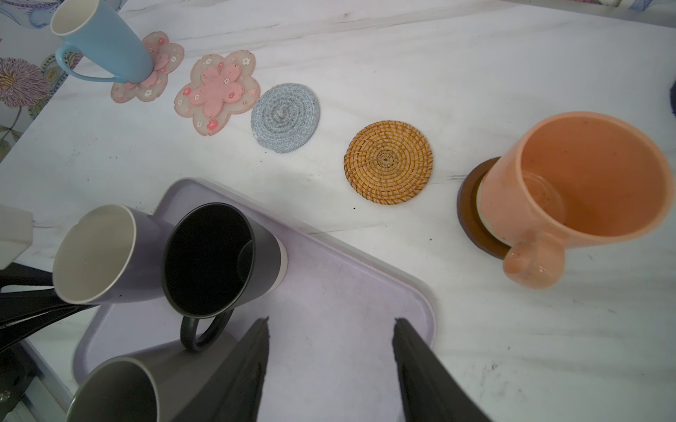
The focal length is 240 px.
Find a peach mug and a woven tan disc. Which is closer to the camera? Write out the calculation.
Peach mug: pixel (578, 188), depth ≈ 21.5 cm
Woven tan disc: pixel (388, 155), depth ≈ 29.9 cm
Depths: 21.5 < 29.9
Closer to the camera: peach mug
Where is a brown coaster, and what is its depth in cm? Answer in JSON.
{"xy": [475, 229], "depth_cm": 25.2}
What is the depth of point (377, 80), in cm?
33.9
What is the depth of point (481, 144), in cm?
28.6
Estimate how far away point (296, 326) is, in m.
0.267
